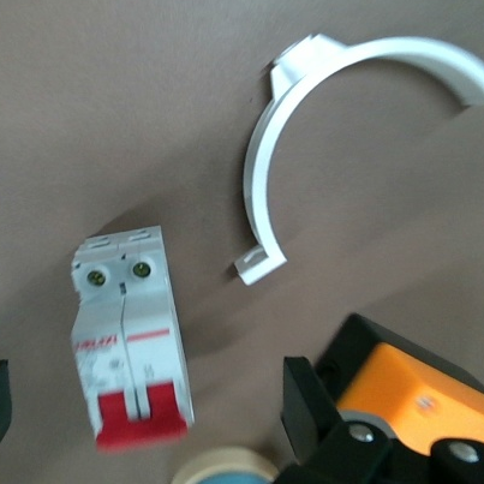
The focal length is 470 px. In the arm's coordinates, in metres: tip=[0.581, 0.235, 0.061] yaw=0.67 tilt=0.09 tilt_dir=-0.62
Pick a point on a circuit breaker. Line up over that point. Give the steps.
Circuit breaker: at (129, 335)
Going straight down, the gripper lands at: (146, 366)
Offset right in the picture ≈ -0.006 m
Offset up in the picture ≈ 0.012 m
Picture right, in the arm's axes = (cos(yaw), sin(yaw)) = (cos(0.67), sin(0.67)) = (0.784, 0.621)
Picture up, in the arm's axes = (-sin(yaw), cos(yaw)) = (-0.621, 0.784)
Move = offset right · picture right + offset up · picture up = -0.006 · (0.784, 0.621) + 0.012 · (-0.621, 0.784) = (-0.012, 0.006) m
Target = tip + move = (0.581, 0.235) + (-0.012, 0.006) = (0.569, 0.241) m
Distance to move = √((-0.012)² + 0.006²) = 0.013 m
Lined up before moving (within 0.02 m)? 0.013 < 0.02, so yes
